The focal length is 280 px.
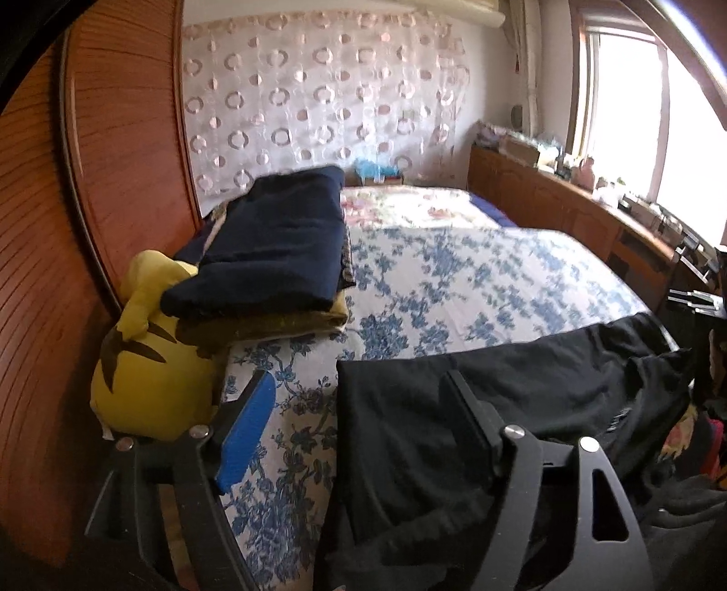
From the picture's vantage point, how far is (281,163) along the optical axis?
1.76 metres

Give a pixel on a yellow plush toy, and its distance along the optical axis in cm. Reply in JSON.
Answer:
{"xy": [146, 364], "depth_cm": 30.9}

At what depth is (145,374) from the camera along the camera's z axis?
0.30 m

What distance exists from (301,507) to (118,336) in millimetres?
354

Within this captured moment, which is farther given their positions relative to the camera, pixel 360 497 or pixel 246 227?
pixel 246 227

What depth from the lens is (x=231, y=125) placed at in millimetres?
1492

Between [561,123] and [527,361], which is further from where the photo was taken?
[561,123]

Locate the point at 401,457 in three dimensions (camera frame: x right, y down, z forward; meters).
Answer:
(0.029, 0.098, 0.163)

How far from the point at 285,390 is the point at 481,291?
247 mm

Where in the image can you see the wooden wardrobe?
(91, 182)

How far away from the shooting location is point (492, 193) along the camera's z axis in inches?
72.74

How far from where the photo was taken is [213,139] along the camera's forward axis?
1.52 metres

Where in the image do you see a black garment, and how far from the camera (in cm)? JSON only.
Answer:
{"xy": [523, 391], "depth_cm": 20.1}

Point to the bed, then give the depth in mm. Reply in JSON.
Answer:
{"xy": [455, 282], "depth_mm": 327}

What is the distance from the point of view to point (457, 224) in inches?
42.63

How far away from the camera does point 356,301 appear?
0.30 metres

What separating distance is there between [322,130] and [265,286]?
1896 mm

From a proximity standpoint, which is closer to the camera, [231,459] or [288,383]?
[231,459]

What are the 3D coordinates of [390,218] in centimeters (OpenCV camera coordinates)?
(13.4, -35.2, 109.0)

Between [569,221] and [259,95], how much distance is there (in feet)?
6.88

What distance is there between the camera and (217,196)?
5.873 ft
